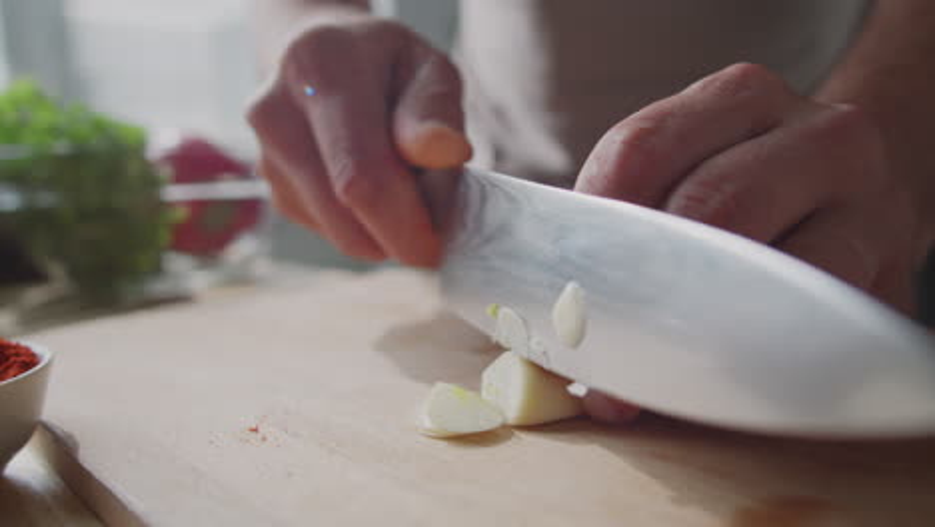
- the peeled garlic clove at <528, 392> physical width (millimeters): 18
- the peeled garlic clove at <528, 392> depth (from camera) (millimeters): 261
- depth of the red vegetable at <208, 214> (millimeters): 513
